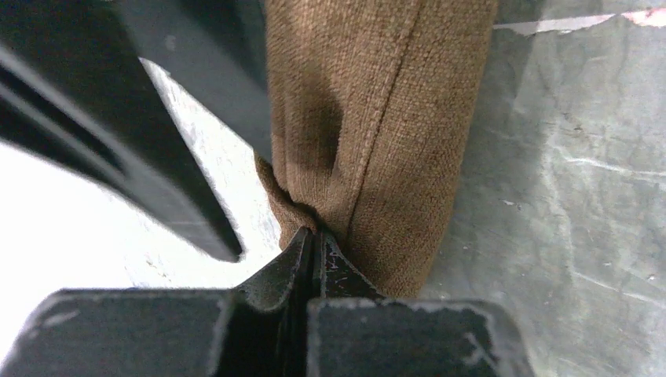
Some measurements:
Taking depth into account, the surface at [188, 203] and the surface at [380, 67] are 2 inches apart.
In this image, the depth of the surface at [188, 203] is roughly 3 inches.
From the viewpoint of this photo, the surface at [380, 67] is 3 inches away.
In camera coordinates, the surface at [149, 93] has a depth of 3 inches.
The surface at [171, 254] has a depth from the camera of 13 inches.
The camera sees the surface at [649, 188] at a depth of 3 inches.
